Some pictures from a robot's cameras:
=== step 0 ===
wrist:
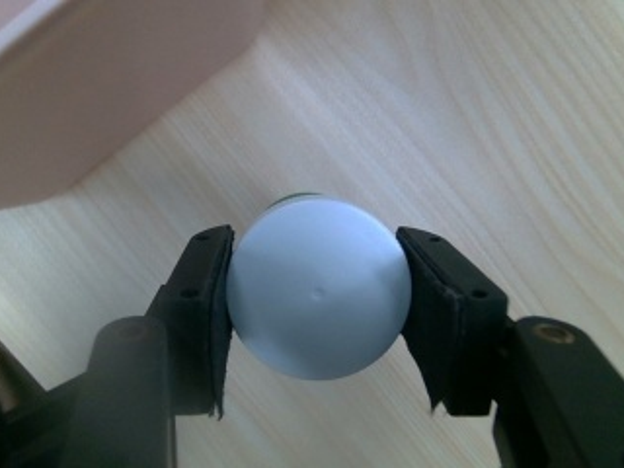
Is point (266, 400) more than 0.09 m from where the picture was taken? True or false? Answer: true
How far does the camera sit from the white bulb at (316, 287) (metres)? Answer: roughly 0.087 m
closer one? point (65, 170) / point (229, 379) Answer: point (65, 170)
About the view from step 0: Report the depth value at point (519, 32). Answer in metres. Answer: roughly 0.200 m
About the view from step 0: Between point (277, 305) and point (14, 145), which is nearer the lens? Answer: point (277, 305)
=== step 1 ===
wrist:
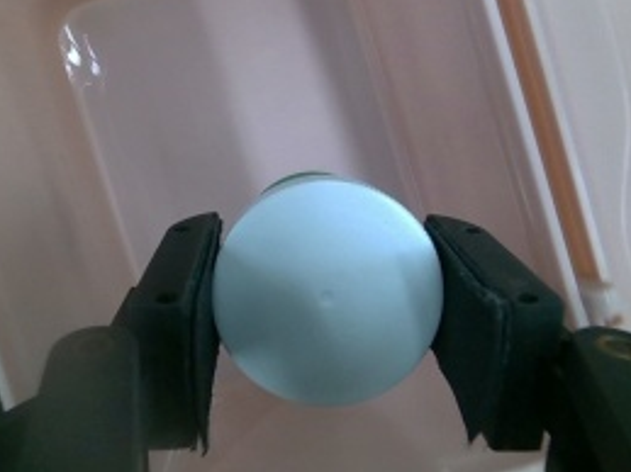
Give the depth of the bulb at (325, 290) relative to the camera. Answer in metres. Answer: roughly 0.088 m
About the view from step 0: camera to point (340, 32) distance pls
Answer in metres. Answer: roughly 0.194 m
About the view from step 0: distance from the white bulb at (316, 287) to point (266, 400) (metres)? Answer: roughly 0.158 m
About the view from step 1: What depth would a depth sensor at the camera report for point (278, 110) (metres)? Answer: roughly 0.258 m
